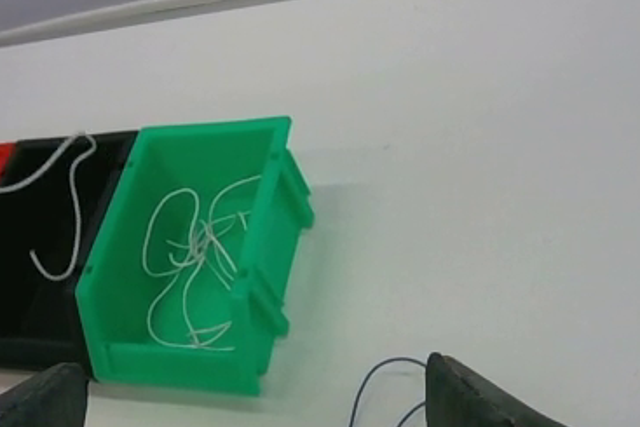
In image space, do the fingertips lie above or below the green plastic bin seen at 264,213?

Below.

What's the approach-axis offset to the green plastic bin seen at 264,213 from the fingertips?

About 22.5 centimetres.

